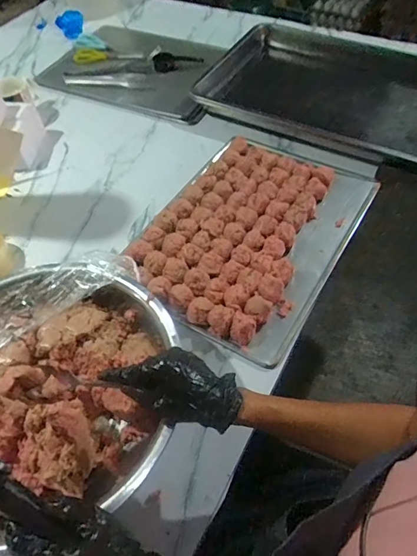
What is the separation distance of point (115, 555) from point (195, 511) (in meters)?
0.152

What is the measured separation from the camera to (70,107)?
3.381 ft

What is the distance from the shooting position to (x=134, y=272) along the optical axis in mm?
599

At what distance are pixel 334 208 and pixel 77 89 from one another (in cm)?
71.3

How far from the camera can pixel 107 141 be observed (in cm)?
93.9

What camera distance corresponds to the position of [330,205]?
80.6 cm

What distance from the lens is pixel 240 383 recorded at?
0.619 metres

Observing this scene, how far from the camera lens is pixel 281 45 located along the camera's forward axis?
1164 mm

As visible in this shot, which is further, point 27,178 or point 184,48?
point 184,48

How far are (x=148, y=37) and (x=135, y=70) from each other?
11.30 inches

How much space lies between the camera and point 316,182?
0.806 meters

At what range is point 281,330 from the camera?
645mm

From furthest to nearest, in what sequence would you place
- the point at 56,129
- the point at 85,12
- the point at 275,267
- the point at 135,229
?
1. the point at 85,12
2. the point at 56,129
3. the point at 135,229
4. the point at 275,267

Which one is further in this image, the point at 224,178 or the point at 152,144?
the point at 152,144

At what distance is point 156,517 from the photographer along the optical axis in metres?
0.507

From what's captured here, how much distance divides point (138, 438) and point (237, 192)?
465 mm

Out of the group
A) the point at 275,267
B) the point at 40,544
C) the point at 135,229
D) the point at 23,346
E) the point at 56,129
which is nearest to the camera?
the point at 40,544

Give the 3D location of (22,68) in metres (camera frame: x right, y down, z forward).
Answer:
(-0.509, -0.574, 1.169)

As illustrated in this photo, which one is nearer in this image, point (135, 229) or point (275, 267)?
point (275, 267)

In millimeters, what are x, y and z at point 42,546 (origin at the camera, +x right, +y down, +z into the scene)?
(-141, 228, 363)

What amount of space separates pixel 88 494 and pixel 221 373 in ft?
0.748

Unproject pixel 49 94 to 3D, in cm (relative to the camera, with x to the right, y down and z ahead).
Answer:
(-39.3, -45.2, 105.1)

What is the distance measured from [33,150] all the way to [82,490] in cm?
67.4
